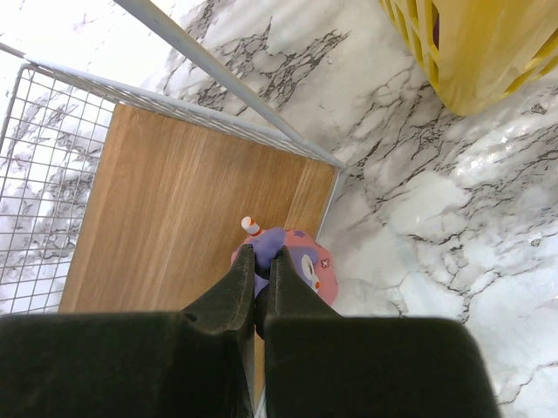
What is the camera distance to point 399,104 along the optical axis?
204 mm

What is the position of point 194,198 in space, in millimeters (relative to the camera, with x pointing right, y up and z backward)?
(-61, 9, -240)

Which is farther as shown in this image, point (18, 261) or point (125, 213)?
point (18, 261)

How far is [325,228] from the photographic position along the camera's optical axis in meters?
0.22

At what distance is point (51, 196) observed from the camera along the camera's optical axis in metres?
0.32

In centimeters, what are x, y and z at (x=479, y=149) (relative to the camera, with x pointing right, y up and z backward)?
(10.9, 3.4, -18.7)

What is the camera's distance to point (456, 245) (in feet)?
0.62

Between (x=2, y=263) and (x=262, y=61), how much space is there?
32.5 centimetres

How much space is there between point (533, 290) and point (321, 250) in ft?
0.37

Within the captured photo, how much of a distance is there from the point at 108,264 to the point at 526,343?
280mm

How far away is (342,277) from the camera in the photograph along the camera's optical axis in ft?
0.70

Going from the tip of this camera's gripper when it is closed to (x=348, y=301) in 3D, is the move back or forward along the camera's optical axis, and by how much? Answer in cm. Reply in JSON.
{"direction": "forward", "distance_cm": 6.1}

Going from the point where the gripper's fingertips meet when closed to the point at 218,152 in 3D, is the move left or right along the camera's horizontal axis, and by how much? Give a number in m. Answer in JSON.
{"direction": "left", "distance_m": 0.037}

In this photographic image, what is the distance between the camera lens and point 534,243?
176 millimetres

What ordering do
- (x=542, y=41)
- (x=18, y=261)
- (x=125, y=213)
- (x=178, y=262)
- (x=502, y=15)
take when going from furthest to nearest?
(x=18, y=261)
(x=125, y=213)
(x=178, y=262)
(x=542, y=41)
(x=502, y=15)

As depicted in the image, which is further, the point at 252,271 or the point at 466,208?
the point at 466,208

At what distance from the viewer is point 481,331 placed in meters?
0.18

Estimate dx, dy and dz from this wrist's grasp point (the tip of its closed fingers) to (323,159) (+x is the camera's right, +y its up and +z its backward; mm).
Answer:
(30, 48, -41)

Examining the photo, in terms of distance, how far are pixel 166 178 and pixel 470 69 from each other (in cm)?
20.3

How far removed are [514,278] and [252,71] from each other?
20.7 centimetres

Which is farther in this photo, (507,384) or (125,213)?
(125,213)

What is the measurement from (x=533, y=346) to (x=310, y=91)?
0.19m

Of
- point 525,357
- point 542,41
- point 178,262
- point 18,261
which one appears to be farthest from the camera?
point 18,261

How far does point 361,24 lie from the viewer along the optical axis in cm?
21.5

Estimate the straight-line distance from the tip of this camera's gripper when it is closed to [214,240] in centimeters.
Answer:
9.3

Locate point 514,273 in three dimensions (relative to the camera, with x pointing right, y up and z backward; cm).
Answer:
(12.3, -3.3, -17.8)

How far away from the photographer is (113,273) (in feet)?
0.87
